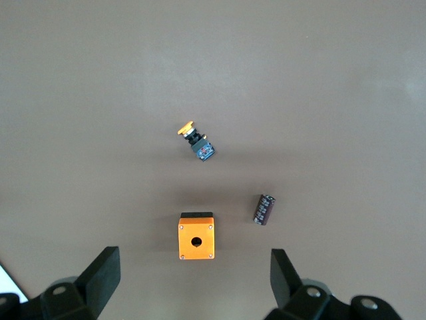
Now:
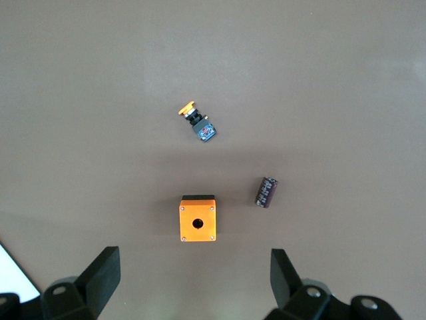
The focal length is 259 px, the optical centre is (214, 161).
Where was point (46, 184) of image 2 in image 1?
[45, 202]
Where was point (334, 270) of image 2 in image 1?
[331, 285]
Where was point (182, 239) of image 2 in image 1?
[180, 257]
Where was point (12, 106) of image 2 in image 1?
[12, 125]
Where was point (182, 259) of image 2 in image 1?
[181, 275]
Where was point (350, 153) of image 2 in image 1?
[346, 171]
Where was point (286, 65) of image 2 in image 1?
[283, 85]
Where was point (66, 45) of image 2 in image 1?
[67, 65]
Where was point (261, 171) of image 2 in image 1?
[259, 188]
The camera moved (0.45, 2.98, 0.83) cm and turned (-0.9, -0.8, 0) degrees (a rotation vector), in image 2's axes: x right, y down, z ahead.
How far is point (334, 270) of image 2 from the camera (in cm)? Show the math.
Same point in image 1: (331, 285)
Lens distortion: small
Without the rotation = (331, 285) rotated by (0.9, 0.8, 0) degrees = (334, 281)
Shift in y = 281 - 270 = 11 px
Pixels from centre = 281 - 161 = 120 px
Depth = (focal length · move down - pixels from centre · move ahead) / shift = (259 · 2.98 - 120 · 0.83) / 11 = (771.82 - 99.6) / 11 = 672.22 / 11 = 61.1 cm
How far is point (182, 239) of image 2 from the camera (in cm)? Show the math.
Same point in image 1: (180, 257)
Lens distortion: small
Without the rotation = (180, 257) rotated by (0.9, 0.8, 0) degrees = (184, 252)
Shift in y = 252 - 239 = 13 px
Pixels from centre = 252 - 161 = 91 px
Depth = (focal length · move down - pixels from centre · move ahead) / shift = (259 · 2.98 - 91 · 0.83) / 13 = (771.82 - 75.53) / 13 = 696.29 / 13 = 53.6 cm
